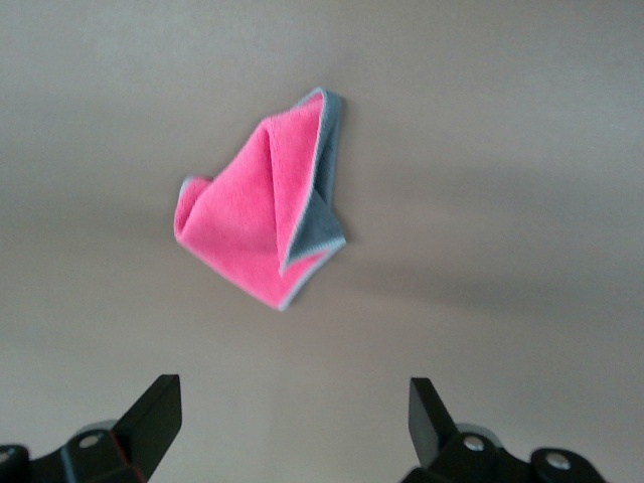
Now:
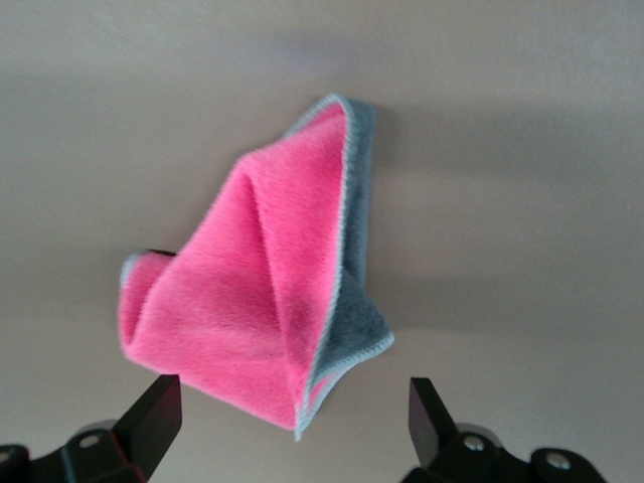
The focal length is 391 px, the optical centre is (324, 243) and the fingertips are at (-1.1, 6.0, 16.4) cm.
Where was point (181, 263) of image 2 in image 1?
[220, 181]
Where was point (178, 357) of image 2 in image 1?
[209, 245]
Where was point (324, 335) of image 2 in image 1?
[301, 227]
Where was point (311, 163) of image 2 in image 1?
[302, 125]
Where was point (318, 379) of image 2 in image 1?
[295, 259]
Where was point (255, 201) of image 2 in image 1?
[268, 145]
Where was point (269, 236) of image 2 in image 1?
[275, 166]
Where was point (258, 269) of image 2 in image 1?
[266, 188]
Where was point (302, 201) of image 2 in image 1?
[295, 147]
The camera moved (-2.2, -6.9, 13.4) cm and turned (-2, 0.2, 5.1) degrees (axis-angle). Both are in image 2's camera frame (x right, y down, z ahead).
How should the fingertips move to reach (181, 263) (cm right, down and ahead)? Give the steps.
Match in image 1: (220, 181)
Lens distortion: small
With the camera's turn undone = (220, 181) rotated by (2, -0.2, -5.1) degrees = (212, 177)
Parallax in y = 177 - 263 = -86 px
Pixels from centre = 177 - 243 = -66 px
Depth = (focal length * move down - pixels from centre * move ahead) / parallax = (391 * (-6.9) - (-66) * 13.4) / (-86) = (-2697.9 - (-884.4)) / (-86) = -1813.5 / (-86) = 21.1 cm
Right of the camera = (x - centre x) * depth / focal length = (181 - 324) * 21.1 / 391 = -7.7 cm
Down from the camera = (y - centre y) * depth / focal length = (263 - 243) * 21.1 / 391 = 1.1 cm
Offset = (right, down, depth) - fingertips = (-7.7, 1.1, 21.1) - (-1.1, 6.0, 16.4) = (-6.6, -4.9, 4.7) cm
Would closing now pinch that exact spot? no
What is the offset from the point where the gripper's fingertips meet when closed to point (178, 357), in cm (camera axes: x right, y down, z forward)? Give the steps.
Match in image 1: (209, 245)
Lens distortion: small
With the camera's turn undone = (209, 245) rotated by (2, -0.2, -5.1) degrees = (208, 242)
Parallax in y = 242 - 357 = -115 px
Pixels from centre = 242 - 243 = -1 px
Depth = (focal length * move down - pixels from centre * move ahead) / parallax = (391 * (-6.9) - (-1) * 13.4) / (-115) = (-2697.9 - (-13.4)) / (-115) = -2684.5 / (-115) = 23.3 cm
Right of the camera = (x - centre x) * depth / focal length = (178 - 324) * 23.3 / 391 = -8.7 cm
Down from the camera = (y - centre y) * depth / focal length = (357 - 243) * 23.3 / 391 = 6.8 cm
Offset = (right, down, depth) - fingertips = (-8.7, 6.8, 23.3) - (-1.1, 6.0, 16.4) = (-7.6, 0.8, 6.9) cm
Would closing now pinch that exact spot? no
